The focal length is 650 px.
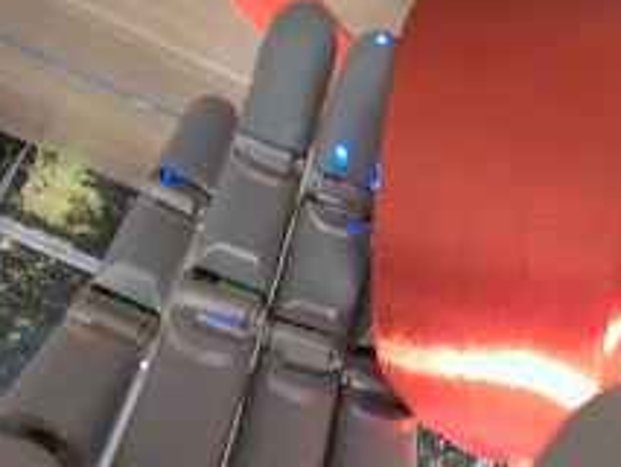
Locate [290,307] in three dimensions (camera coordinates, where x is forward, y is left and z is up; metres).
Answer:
(0.115, 0.003, -0.013)

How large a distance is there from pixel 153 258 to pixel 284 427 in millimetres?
37

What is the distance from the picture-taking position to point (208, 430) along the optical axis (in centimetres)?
9.9

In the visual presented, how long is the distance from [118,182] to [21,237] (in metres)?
0.100

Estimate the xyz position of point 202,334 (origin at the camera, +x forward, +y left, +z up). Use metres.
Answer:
(0.108, 0.018, -0.016)

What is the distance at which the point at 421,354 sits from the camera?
0.342 ft

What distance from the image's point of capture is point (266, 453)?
10.1 cm

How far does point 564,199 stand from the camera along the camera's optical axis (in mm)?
92

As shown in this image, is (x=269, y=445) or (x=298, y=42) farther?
(x=298, y=42)

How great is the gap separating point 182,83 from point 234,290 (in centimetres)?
25.0

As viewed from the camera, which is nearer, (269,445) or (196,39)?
(269,445)

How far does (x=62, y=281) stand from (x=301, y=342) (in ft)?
1.854

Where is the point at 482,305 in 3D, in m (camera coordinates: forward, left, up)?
(0.098, -0.027, -0.010)

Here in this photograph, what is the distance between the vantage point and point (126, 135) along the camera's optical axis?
48.3 centimetres

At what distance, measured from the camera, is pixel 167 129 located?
0.432 meters

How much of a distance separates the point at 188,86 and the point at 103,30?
0.141ft

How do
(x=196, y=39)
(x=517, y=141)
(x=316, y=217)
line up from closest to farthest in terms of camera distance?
(x=517, y=141) < (x=316, y=217) < (x=196, y=39)

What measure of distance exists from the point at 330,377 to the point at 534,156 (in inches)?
1.86

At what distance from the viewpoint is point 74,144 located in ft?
1.895

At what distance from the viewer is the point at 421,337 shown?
0.104 m

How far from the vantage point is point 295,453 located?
0.102 m

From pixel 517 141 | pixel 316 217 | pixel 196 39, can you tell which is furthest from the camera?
pixel 196 39

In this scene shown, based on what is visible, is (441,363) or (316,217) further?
(316,217)
